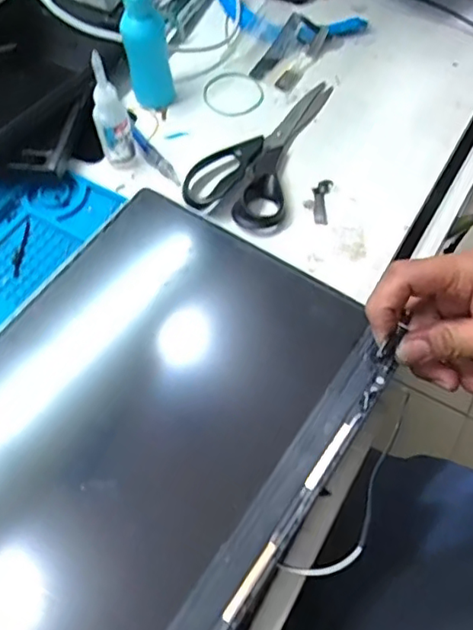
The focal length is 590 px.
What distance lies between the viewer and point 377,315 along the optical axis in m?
0.349

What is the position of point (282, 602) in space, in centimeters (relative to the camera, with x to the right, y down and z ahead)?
(2.6, 16.1, 33.0)

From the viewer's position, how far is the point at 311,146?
1.599ft

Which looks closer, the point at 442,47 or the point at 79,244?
the point at 79,244

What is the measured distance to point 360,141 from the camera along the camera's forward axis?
1.611 feet

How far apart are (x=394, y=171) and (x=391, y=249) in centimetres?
7.4

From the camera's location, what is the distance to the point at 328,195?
17.83 inches

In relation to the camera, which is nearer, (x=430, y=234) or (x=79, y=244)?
(x=79, y=244)

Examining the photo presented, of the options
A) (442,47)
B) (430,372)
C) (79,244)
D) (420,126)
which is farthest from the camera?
(442,47)

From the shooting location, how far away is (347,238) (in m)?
0.434

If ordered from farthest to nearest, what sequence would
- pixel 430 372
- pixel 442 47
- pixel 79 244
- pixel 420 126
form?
pixel 442 47, pixel 420 126, pixel 79 244, pixel 430 372

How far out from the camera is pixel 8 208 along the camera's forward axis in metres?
0.443

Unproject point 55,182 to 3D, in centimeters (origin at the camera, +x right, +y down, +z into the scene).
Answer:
(-14.0, -10.3, 45.5)

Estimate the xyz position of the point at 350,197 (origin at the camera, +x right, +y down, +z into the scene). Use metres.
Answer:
(0.089, -0.091, 0.455)

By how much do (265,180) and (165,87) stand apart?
0.133m

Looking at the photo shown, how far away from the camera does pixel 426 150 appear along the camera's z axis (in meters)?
0.478

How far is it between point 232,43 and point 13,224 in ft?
0.884

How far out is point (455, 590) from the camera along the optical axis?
0.326 meters

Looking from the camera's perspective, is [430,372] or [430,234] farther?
[430,234]

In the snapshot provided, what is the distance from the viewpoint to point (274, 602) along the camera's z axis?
1.082 feet

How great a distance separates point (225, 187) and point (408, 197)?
141 mm

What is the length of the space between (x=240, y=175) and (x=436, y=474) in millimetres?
341
